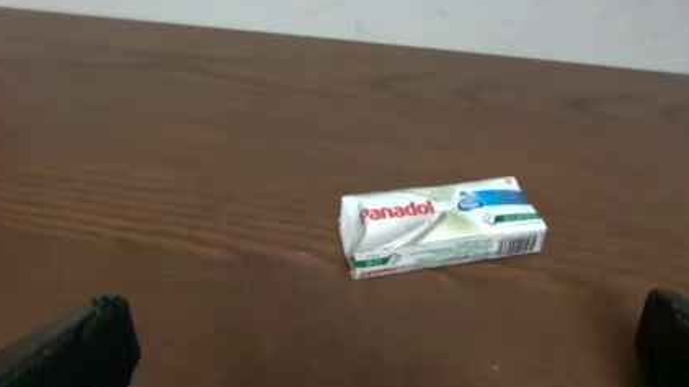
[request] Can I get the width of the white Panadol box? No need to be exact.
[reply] Approximately 5 cm
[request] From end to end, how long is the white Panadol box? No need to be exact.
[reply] Approximately 12 cm
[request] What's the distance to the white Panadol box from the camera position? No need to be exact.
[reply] Approximately 32 cm
